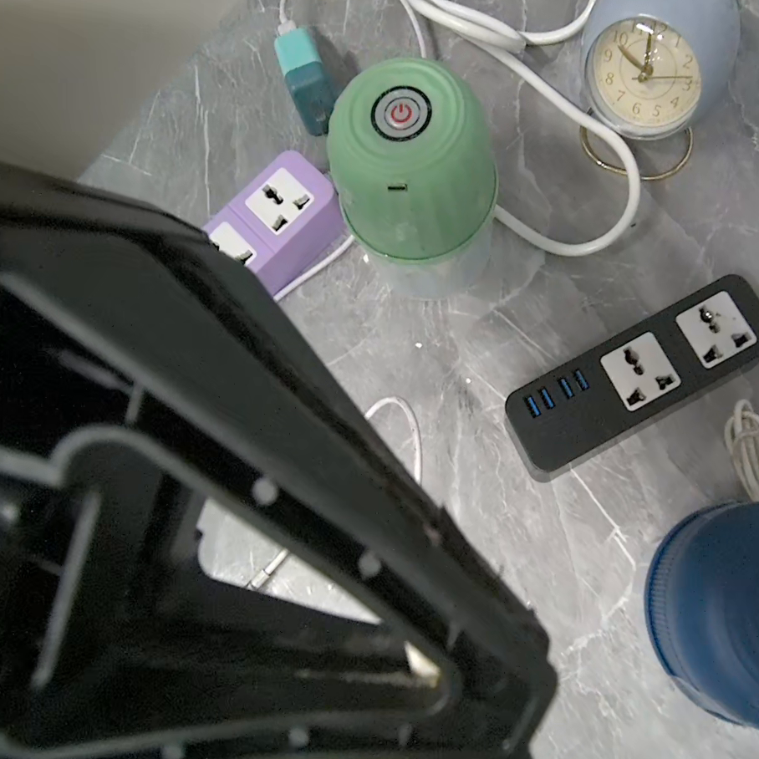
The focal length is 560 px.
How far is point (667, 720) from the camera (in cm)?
30.5
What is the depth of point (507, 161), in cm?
39.2
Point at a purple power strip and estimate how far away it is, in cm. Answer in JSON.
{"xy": [278, 226], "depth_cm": 35.8}
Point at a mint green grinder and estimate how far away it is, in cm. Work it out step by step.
Position in the image: (407, 142)
Edges: (339, 197), (494, 158)
Size in pixels = sqrt((494 - 339)**2 + (197 - 158)**2) = 160 px
Real size ~ 8.3 cm
Distance = focal length * real size / size in pixels = 560 * 8.3 / 160 = 29.1 cm
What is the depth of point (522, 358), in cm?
35.8
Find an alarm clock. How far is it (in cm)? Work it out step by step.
Position in the image: (663, 20)
Edges: (586, 44), (737, 44)
Size in pixels = 737 - 586 = 151 px
Real size ~ 8.2 cm
Distance = focal length * real size / size in pixels = 560 * 8.2 / 151 = 30.4 cm
